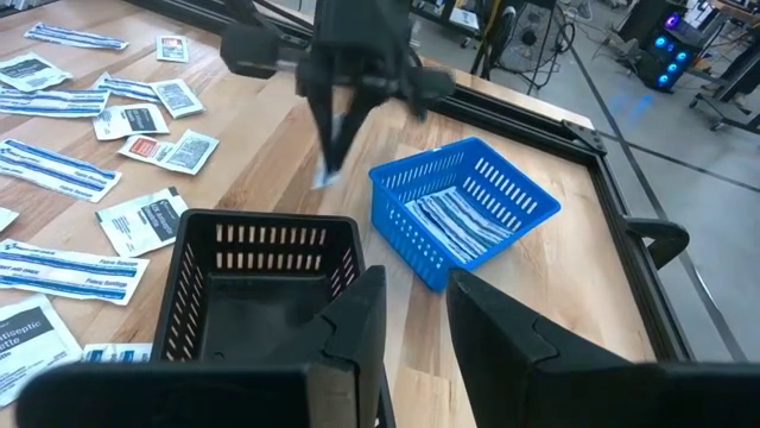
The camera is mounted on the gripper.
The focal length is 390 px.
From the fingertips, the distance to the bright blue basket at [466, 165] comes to 32.0 cm.
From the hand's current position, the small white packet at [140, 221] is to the left.
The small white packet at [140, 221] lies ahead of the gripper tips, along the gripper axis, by 17.2 cm.
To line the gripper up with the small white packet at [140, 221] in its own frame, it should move 19.2 cm to the left and 5.0 cm down.
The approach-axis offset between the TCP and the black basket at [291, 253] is 15.5 cm.
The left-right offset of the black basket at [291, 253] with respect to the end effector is 7.6 cm to the left.
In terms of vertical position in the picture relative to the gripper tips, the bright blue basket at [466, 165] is further up.
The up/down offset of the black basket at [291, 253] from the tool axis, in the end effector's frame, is 6.8 cm down.
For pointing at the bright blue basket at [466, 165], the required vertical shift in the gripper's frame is down.
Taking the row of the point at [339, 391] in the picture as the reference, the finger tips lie above it.
